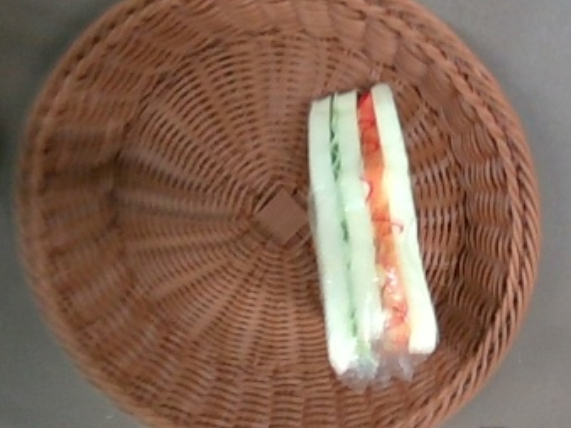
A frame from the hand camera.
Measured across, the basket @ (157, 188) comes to 288mm.
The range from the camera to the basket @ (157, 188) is 395mm.
